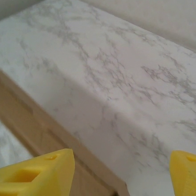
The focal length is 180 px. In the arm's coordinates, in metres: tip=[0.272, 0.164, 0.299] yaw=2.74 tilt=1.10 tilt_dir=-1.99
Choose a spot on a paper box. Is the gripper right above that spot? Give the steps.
Paper box: pixel (21, 118)
Spot straight below the gripper: (118, 192)
Offset right in the picture ≈ -0.137 m
Offset up in the picture ≈ 0.090 m
Picture right, in the arm's axes = (cos(yaw), sin(yaw)) = (cos(2.74), sin(2.74)) = (-0.920, 0.391)
Picture up, in the arm's axes = (-sin(yaw), cos(yaw)) = (-0.391, -0.920)
Move = offset right · picture right + offset up · picture up = -0.137 · (-0.920, 0.391) + 0.090 · (-0.391, -0.920) = (0.091, -0.136) m
Target = tip + move = (0.272, 0.164) + (0.091, -0.136) = (0.363, 0.028) m
Distance to move = √(0.091² + (-0.136)²) = 0.164 m
Lined up (within 0.02 m)? 0.164 ≥ 0.02, so no
